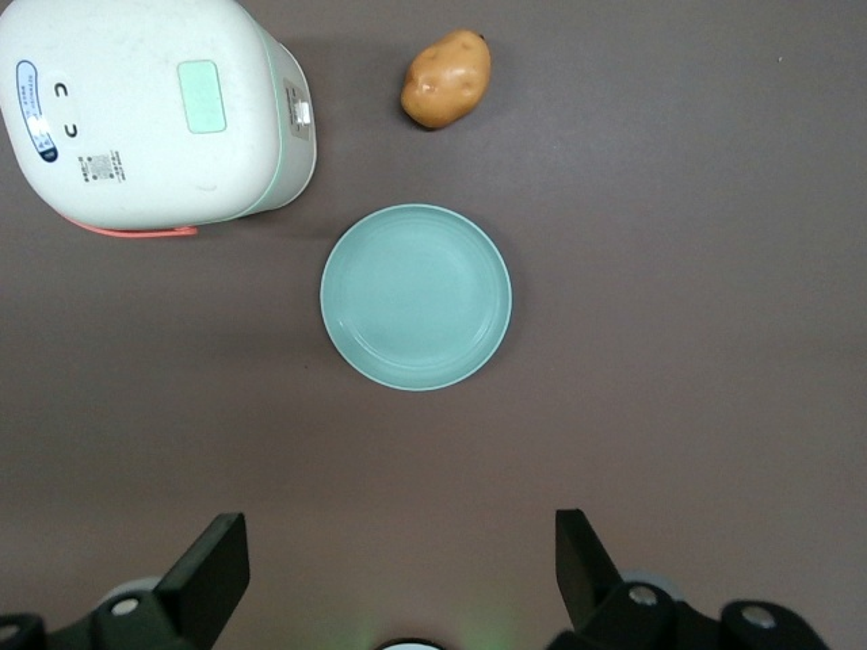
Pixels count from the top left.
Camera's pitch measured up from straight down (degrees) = 15
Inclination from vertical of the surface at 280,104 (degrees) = 4
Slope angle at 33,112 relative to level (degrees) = 1
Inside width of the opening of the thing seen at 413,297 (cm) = 18.0
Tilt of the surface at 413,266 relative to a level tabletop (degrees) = 2
